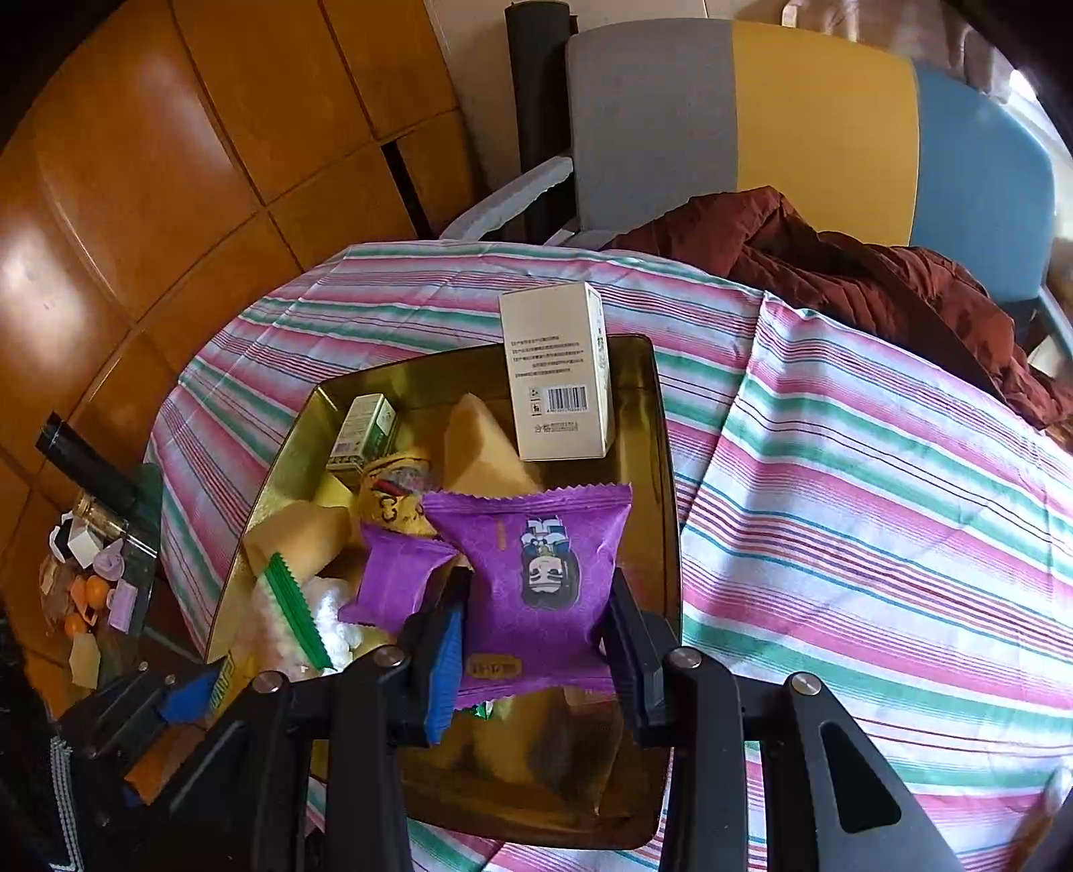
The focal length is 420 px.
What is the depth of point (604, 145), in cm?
70.1
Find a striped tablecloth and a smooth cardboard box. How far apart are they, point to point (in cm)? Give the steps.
Striped tablecloth: at (872, 470), depth ≈ 21.3 cm
Smooth cardboard box: at (557, 376), depth ≈ 22.1 cm
Difference in the image plane ≈ 22.5 cm
Depth difference = 22.1 − 21.3 = 0.8 cm
Distance = √(difference in the image plane² + depth difference²) = √(22.5² + 0.8²) = 22.5 cm
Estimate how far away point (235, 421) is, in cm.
42.3
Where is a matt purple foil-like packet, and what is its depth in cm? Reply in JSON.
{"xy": [537, 571], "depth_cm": 10.1}
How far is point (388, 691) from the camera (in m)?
0.067
